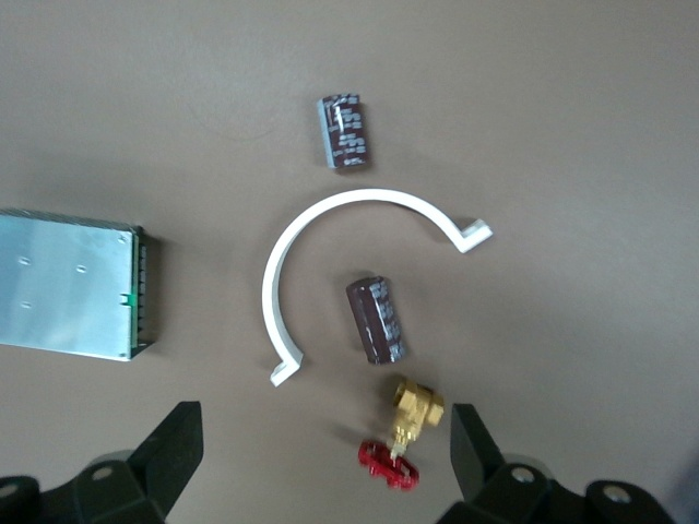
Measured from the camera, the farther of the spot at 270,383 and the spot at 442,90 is the spot at 270,383.
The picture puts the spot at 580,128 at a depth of 301 millimeters.
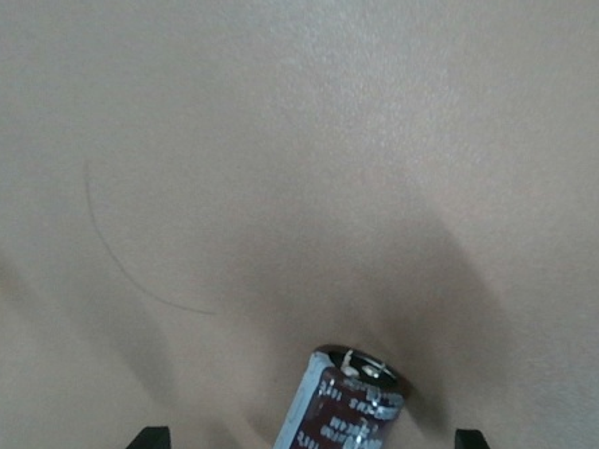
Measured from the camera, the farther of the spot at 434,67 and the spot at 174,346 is the spot at 174,346.
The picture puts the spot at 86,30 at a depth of 178 millimeters.
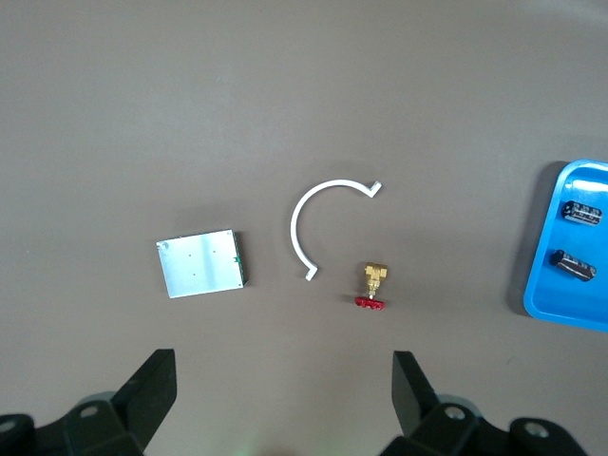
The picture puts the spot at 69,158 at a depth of 629 millimeters.
